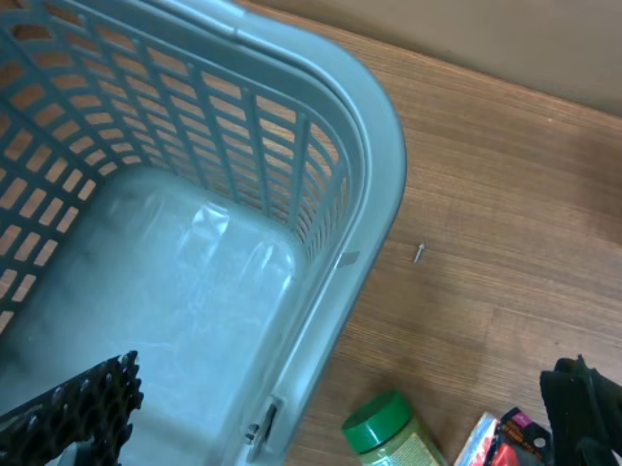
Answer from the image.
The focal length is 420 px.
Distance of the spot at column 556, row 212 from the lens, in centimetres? Its depth is about 47.1 centimetres.
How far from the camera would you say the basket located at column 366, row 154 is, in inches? That's 7.4 inches.
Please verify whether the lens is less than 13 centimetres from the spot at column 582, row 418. yes
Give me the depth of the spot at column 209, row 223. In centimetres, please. The spot at column 209, row 223 sits about 44.1 centimetres away.
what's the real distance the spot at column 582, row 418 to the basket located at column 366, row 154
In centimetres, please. Just about 13.5 centimetres.
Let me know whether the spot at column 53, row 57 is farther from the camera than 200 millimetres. yes
